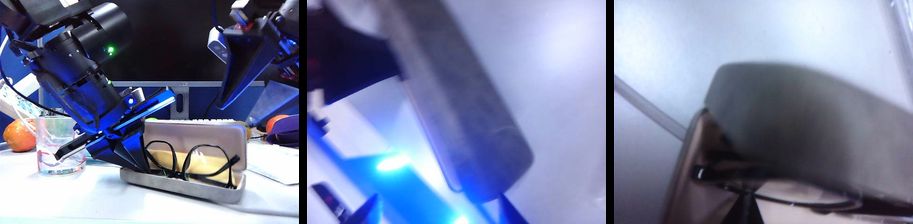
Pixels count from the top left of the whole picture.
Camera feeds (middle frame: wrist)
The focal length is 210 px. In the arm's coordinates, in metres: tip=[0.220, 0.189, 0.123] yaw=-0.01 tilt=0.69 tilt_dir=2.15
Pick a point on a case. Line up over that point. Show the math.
Case: at (493, 154)
Going straight down, the gripper lands at: (488, 161)
Offset right in the picture ≈ 0.004 m
Offset up in the picture ≈ 0.004 m
Picture right, in the arm's axes = (cos(yaw), sin(yaw)) = (cos(-0.01), sin(-0.01)) = (1.000, -0.010)
Picture up, in the arm's axes = (-sin(yaw), cos(yaw)) = (0.010, 1.000)
Move = offset right × picture right + offset up × picture up = 0.004 × (1.000, -0.010) + 0.004 × (0.010, 1.000) = (0.004, 0.004) m
New position = tip + move = (0.220, 0.189) + (0.004, 0.004) = (0.224, 0.193) m
Length of the move = √(0.004² + 0.004²) = 0.006 m
Lined up before moving (within 0.02 m)? 0.006 < 0.02, so yes
